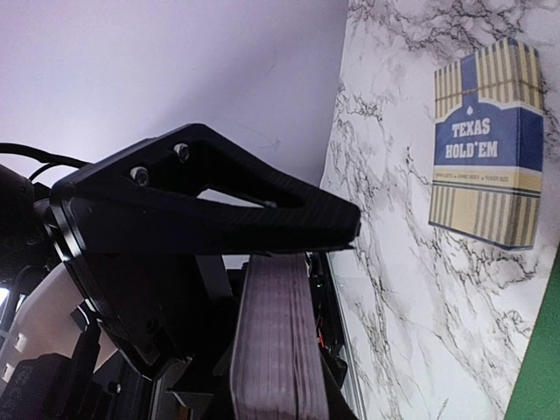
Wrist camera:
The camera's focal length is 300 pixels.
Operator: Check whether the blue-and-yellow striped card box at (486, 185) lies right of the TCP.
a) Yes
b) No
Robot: a) Yes
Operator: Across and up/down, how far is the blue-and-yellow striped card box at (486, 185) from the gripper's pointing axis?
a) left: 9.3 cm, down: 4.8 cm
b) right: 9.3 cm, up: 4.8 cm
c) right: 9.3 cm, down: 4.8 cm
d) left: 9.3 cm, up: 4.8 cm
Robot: b) right: 9.3 cm, up: 4.8 cm
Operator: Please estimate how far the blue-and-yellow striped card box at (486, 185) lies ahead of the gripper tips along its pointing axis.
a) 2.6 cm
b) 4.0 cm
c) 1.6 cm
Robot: b) 4.0 cm
